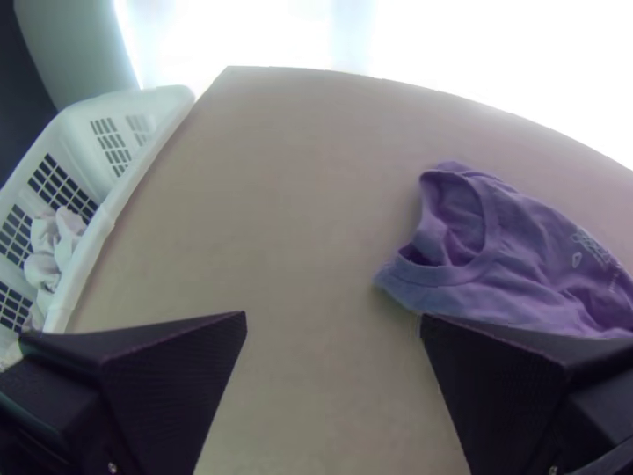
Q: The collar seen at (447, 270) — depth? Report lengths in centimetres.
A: about 20.7 centimetres
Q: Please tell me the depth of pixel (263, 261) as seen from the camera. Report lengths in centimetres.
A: about 25.1 centimetres
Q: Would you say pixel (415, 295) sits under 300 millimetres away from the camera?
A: yes
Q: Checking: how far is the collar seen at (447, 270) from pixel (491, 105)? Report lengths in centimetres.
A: about 34.4 centimetres
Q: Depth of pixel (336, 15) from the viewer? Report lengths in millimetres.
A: about 460 millimetres
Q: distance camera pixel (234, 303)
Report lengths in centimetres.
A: about 23.2 centimetres
